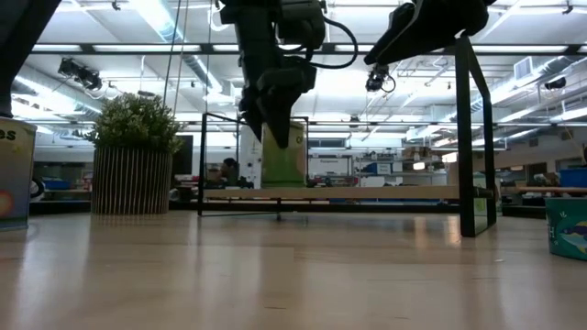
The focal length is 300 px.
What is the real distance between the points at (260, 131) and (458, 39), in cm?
30.2
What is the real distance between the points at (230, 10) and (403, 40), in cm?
25.0
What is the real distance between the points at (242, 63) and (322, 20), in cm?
13.5
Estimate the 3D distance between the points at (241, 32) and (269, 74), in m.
0.116
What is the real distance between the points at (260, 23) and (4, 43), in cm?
32.6
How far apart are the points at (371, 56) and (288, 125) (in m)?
0.149
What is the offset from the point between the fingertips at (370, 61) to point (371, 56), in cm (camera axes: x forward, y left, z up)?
3.3, -1.0, 1.9
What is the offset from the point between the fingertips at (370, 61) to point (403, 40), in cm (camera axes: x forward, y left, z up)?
-5.6, -2.2, 0.4
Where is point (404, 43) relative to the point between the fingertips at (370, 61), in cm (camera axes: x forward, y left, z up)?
-5.6, -2.4, 0.1
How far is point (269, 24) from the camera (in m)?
0.438
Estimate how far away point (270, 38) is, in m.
0.436
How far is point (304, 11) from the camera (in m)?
0.439
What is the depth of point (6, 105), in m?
0.398
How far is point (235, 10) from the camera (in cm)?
43.1
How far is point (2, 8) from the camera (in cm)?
38.2
